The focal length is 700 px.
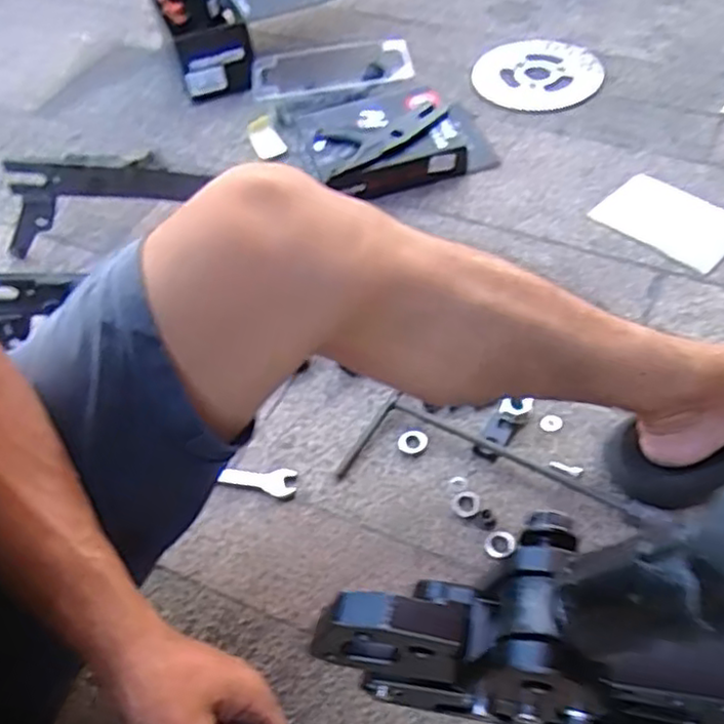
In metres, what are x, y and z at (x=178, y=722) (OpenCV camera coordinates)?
(-0.096, 0.191, 0.359)

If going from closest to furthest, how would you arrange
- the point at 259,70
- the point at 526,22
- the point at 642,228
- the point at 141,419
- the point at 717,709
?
the point at 717,709 < the point at 141,419 < the point at 642,228 < the point at 259,70 < the point at 526,22

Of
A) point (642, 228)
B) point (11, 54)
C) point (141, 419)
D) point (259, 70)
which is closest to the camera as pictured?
point (141, 419)

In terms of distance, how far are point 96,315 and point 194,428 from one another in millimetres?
87

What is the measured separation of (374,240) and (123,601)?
0.838 feet

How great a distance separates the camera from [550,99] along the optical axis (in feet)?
3.165

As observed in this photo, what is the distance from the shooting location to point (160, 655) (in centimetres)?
37.7

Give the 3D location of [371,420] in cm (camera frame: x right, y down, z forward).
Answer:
(1.0, 5.7, 65.1)

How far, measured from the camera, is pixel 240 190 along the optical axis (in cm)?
41.4

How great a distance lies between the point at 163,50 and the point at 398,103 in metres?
0.426

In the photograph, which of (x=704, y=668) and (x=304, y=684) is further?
(x=304, y=684)

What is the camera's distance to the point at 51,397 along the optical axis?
42.5 centimetres

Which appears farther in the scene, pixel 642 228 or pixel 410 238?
pixel 642 228

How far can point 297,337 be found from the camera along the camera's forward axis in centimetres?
43.2

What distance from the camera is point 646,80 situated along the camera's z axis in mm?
953

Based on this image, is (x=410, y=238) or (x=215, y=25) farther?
(x=215, y=25)

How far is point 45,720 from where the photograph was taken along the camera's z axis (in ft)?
1.280

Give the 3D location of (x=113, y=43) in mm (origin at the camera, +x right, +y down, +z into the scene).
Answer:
(-372, -475, 1159)

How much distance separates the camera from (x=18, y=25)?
3.980 ft

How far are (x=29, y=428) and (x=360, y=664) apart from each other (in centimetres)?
25.3

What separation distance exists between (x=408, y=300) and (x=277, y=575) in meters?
0.257

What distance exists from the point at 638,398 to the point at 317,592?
0.293 metres

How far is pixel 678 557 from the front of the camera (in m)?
0.148
